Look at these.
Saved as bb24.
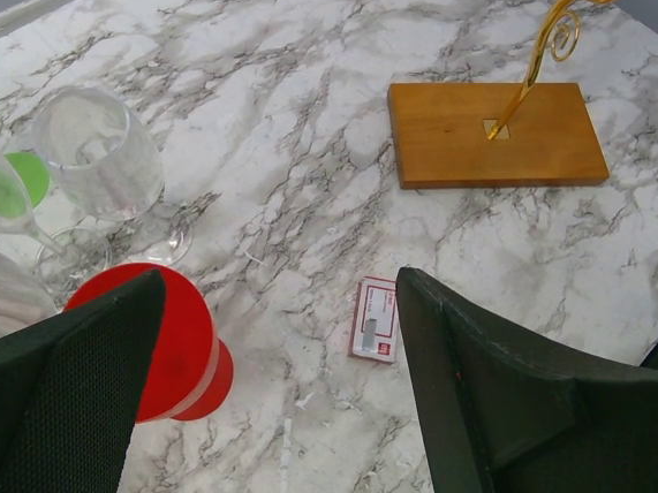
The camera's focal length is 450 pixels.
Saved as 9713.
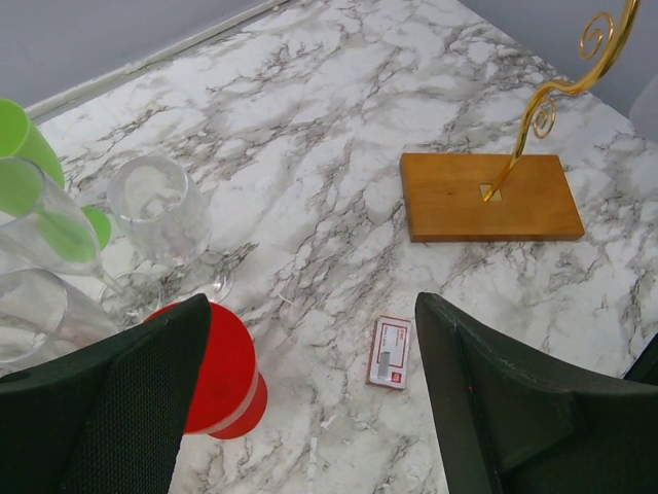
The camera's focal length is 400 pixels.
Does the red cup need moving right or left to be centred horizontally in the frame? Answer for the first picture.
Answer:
right
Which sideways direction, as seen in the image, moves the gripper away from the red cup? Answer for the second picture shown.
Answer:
right
